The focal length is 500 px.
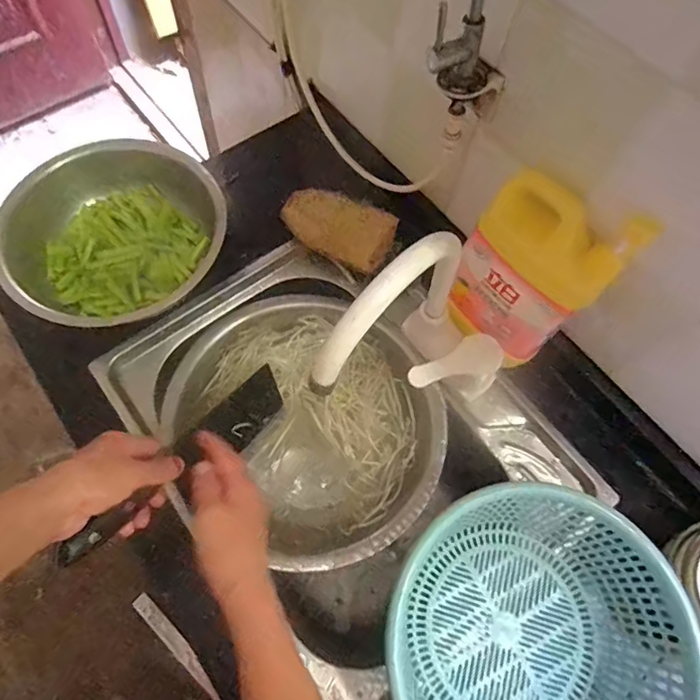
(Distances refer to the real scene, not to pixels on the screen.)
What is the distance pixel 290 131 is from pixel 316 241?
255 mm

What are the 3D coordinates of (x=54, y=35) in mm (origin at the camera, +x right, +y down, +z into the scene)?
(-945, -1005, 1593)

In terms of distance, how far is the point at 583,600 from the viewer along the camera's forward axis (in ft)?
1.734

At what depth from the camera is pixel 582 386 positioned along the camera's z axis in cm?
62.8

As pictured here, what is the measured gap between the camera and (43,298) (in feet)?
2.039

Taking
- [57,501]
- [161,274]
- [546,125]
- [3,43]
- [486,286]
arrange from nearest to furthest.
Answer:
[57,501] → [546,125] → [486,286] → [161,274] → [3,43]

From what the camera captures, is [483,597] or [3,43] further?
[3,43]

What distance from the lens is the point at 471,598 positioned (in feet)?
1.728

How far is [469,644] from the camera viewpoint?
1.682ft

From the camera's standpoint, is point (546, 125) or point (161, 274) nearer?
point (546, 125)

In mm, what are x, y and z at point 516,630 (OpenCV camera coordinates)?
(174, 292, 518)

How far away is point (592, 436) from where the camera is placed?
2.080ft

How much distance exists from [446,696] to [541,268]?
1.439 feet

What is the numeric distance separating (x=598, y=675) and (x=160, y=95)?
207.4cm

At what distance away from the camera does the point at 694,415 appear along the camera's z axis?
548mm

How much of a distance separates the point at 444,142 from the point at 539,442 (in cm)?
38.2

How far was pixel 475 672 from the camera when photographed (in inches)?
19.79

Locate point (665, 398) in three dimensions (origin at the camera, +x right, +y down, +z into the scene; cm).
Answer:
(35.7, 5.4, 56.7)

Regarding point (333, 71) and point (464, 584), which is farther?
point (333, 71)

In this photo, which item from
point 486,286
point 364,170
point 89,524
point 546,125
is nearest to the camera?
point 89,524

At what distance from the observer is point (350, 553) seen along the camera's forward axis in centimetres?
55.4

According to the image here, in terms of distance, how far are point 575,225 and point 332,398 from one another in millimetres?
339

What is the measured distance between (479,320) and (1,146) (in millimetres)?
1728
